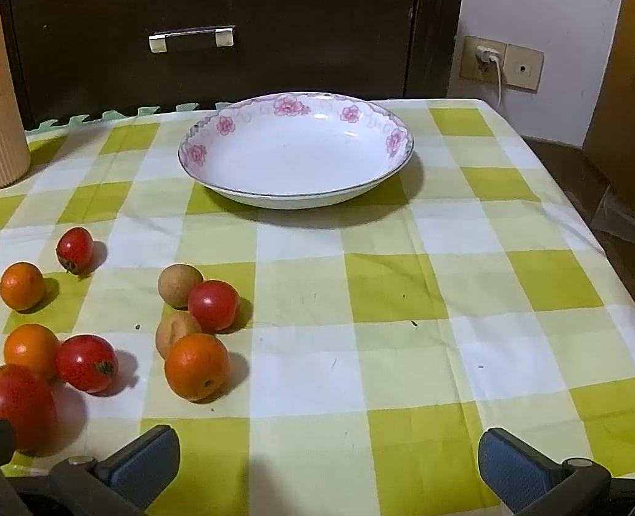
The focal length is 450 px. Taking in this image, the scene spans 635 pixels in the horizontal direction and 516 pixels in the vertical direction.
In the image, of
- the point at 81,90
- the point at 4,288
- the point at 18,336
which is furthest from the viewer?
the point at 81,90

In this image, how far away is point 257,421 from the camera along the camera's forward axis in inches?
8.23

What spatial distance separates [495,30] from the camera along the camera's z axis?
0.786 m

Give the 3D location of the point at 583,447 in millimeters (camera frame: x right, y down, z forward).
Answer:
(135, 91, 190)

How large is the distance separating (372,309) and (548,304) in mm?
115

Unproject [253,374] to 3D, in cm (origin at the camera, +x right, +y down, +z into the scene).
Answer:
(-3.3, 6.0, 23.1)

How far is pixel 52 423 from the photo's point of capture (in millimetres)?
187

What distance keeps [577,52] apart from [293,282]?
34.94 inches

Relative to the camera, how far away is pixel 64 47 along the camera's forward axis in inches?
17.23

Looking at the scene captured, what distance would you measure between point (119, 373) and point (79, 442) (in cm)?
4.6

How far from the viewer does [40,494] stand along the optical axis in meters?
0.068

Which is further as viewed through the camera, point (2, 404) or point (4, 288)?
point (4, 288)

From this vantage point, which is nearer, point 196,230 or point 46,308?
point 46,308

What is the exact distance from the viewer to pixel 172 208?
13.56 inches

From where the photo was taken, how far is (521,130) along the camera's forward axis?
0.916 m

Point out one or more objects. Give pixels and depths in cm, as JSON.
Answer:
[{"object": "dark cabinet", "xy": [225, 13], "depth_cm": 43.1}, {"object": "cloth", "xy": [449, 291], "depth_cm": 27.6}, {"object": "bowl", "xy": [296, 148], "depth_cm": 39.4}]

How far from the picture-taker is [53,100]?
0.478 meters

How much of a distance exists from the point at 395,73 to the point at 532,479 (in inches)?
18.11
